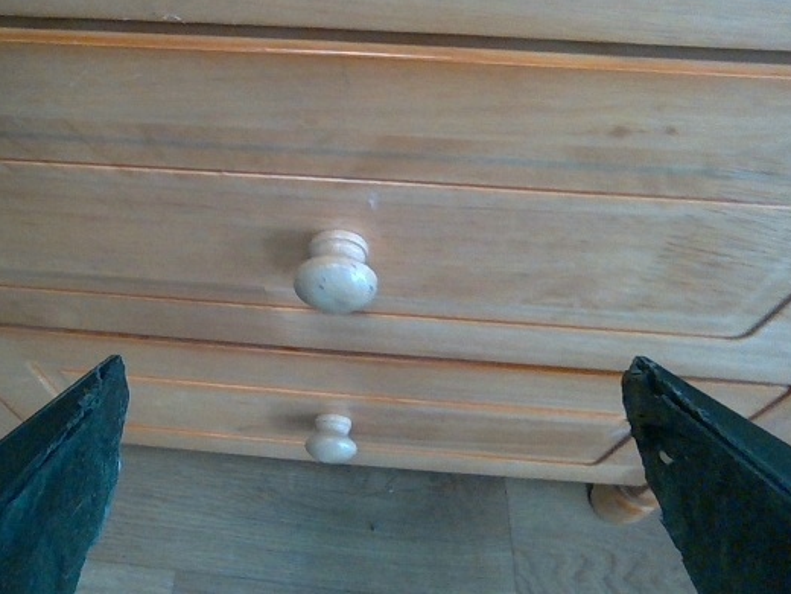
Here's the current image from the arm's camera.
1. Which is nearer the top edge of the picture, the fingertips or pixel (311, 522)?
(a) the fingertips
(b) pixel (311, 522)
(a) the fingertips
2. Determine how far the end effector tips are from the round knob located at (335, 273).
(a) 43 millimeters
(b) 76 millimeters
(b) 76 millimeters
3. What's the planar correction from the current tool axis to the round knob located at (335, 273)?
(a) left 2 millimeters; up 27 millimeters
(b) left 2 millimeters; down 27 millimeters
(b) left 2 millimeters; down 27 millimeters
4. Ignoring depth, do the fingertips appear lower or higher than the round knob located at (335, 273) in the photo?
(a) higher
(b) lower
(b) lower
